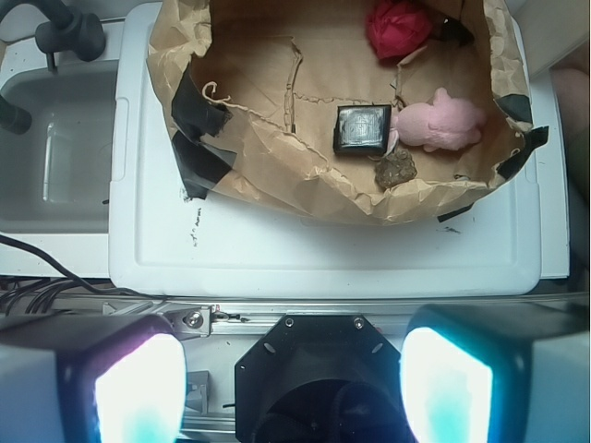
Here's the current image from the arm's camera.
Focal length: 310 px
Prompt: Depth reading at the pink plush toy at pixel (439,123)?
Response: 252 millimeters

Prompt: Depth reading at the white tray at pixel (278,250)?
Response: 292 millimeters

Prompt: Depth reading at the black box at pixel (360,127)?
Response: 268 millimeters

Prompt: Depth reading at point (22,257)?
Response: 329 millimeters

